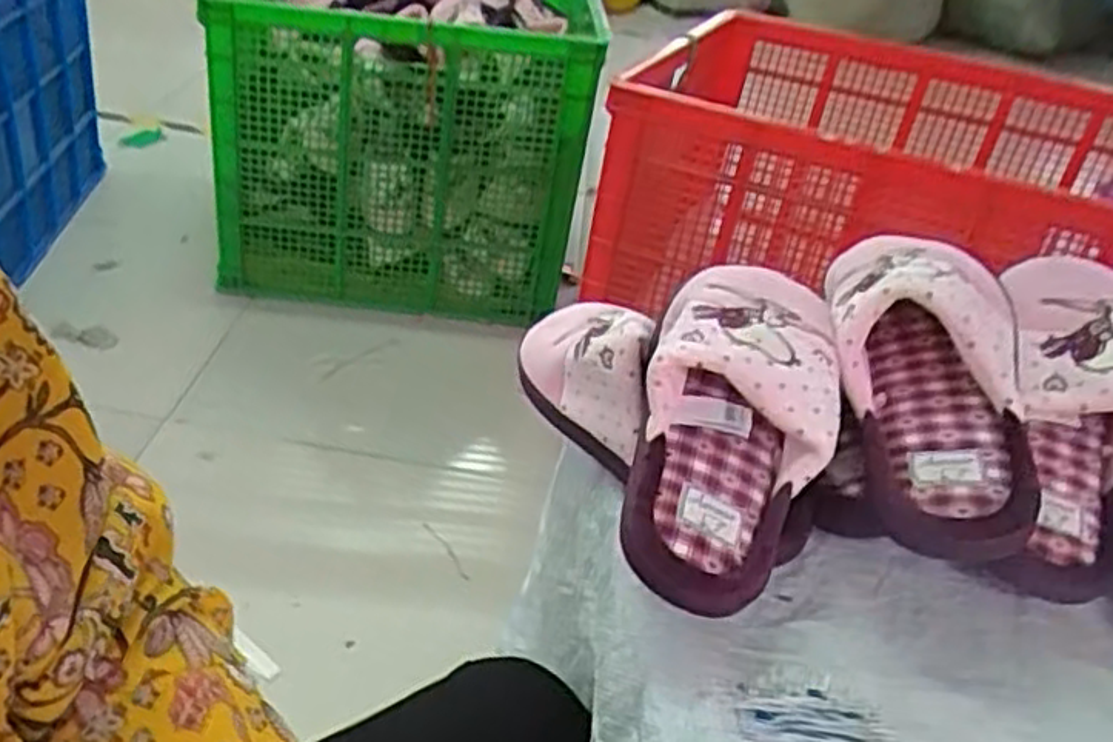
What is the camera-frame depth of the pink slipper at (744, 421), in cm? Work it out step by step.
Opposite edges: (762, 267), (707, 618)
True span across the view ≈ 19.3 cm
Span in pixels = sqrt((762 - 707)^2 + (618 - 267)^2) = 355 px
Focal length ≈ 940 px
Depth = focal length * true span / span in pixels = 940 * 19.3 / 355 = 51.1 cm
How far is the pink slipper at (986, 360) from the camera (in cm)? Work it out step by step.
Opposite edges: (905, 236), (970, 562)
True span across the view ≈ 18.8 cm
Span in pixels = sqrt((970 - 905)^2 + (562 - 236)^2) = 332 px
Depth = focal length * true span / span in pixels = 940 * 18.8 / 332 = 53.2 cm
